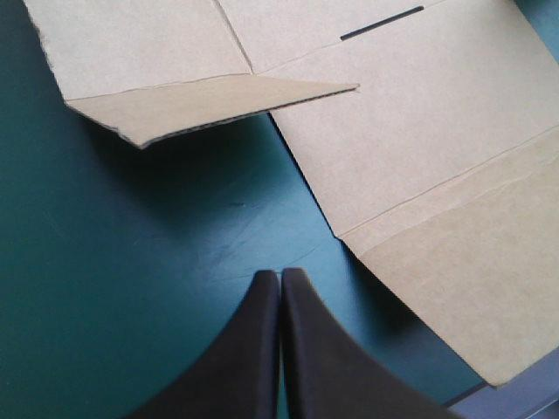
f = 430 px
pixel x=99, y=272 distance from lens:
19.9 cm
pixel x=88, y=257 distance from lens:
20.0 cm
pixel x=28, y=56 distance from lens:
22.4 cm
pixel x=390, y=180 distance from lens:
22.8 cm
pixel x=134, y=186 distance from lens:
21.2 cm
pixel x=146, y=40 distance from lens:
23.5 cm
